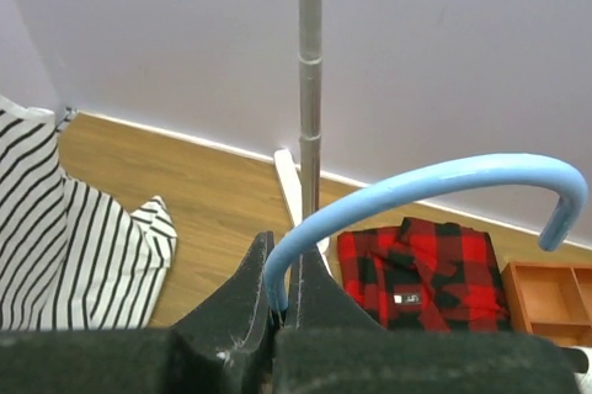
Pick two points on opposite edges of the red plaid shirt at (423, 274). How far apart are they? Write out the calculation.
Real size ~ 22.6 cm
Endpoints: (342, 274), (500, 274)
Apparent size = 500 - 342 = 158 px
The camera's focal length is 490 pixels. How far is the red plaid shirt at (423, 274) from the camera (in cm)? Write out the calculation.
Depth = focal length * real size / apparent size = 490 * 22.6 / 158 = 70.1 cm
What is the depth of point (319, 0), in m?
0.402
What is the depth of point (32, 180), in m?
0.550
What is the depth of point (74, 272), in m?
0.652
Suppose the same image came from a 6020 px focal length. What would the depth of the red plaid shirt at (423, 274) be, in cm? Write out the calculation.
Depth = focal length * real size / apparent size = 6020 * 22.6 / 158 = 861.1 cm
